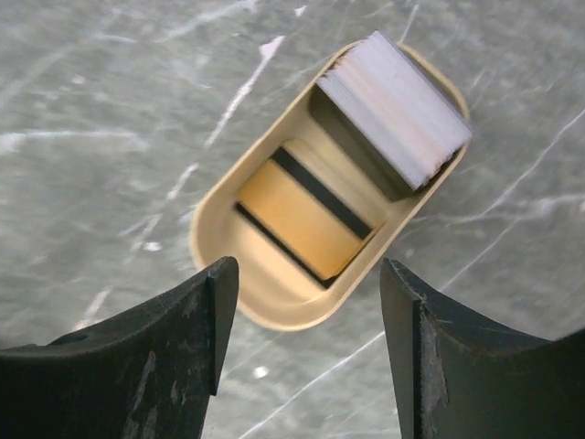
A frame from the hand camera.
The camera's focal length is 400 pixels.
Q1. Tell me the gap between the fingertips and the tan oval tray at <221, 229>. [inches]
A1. ~5.2 inches.

